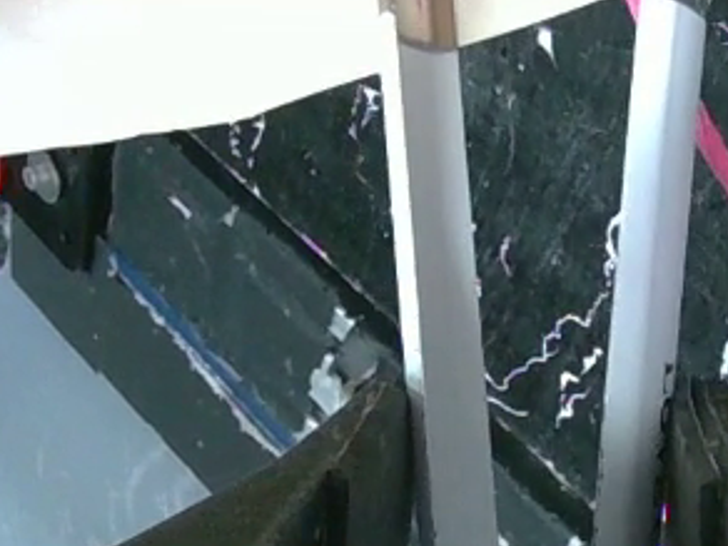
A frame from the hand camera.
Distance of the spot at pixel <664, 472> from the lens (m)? 0.126
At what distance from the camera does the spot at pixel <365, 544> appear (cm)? 10.3
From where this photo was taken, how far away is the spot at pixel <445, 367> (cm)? 13.2
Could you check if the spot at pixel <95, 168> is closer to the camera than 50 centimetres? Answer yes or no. Yes.
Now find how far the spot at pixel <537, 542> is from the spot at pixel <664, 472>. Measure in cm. 16.7
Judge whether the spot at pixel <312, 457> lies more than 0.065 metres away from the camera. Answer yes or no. Yes.
